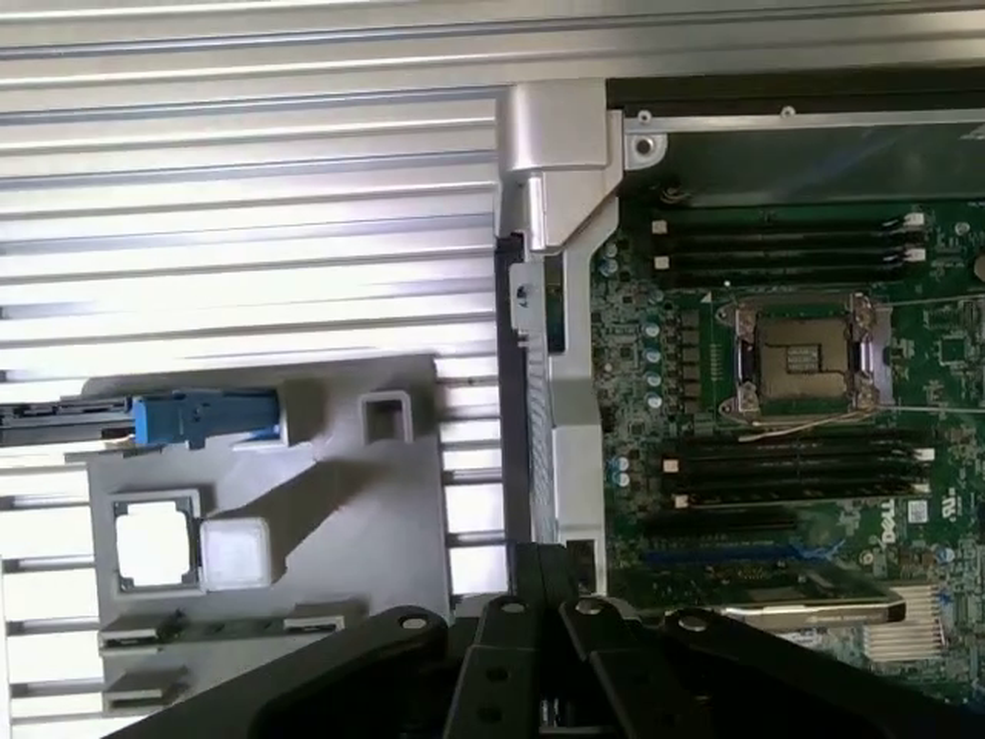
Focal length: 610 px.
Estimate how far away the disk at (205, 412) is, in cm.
26.8
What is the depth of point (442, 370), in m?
0.376
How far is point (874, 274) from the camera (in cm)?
35.4
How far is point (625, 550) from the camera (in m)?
0.362
